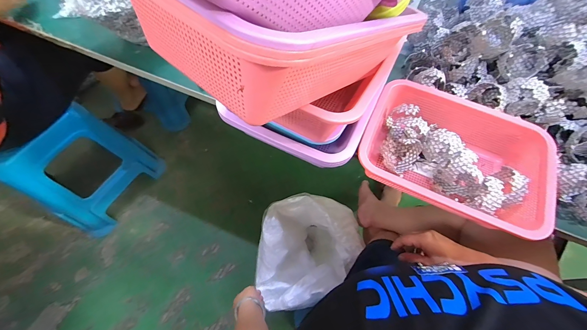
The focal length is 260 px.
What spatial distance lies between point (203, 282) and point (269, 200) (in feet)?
1.36

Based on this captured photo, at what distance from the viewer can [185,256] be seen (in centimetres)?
105.0

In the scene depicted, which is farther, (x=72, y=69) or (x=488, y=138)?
(x=72, y=69)

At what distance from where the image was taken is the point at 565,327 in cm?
20.2

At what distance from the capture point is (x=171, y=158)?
1.22 m

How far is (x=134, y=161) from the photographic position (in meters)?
1.02

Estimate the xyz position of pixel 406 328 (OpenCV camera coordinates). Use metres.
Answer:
(0.097, 0.140, 0.222)

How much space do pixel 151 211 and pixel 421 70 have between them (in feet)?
3.66

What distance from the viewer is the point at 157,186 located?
3.779 ft

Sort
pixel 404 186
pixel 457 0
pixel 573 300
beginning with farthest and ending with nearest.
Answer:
pixel 457 0, pixel 404 186, pixel 573 300

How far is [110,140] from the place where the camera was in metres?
0.93

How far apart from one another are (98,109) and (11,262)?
70.6 cm

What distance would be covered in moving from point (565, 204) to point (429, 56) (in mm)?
341

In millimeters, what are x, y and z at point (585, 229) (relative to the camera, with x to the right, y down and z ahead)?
(460, 101, 406)

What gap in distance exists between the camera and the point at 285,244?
777 mm

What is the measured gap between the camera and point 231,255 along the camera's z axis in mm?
1062

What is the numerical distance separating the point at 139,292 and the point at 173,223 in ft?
0.89

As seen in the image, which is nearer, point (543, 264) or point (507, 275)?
point (507, 275)

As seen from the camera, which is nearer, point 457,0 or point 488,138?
point 488,138

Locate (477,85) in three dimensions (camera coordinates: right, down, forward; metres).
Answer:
(0.323, -0.140, 0.452)

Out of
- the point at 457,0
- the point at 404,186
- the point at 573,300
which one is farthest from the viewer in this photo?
the point at 457,0

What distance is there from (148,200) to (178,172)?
0.17m

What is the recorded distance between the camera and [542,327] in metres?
0.21
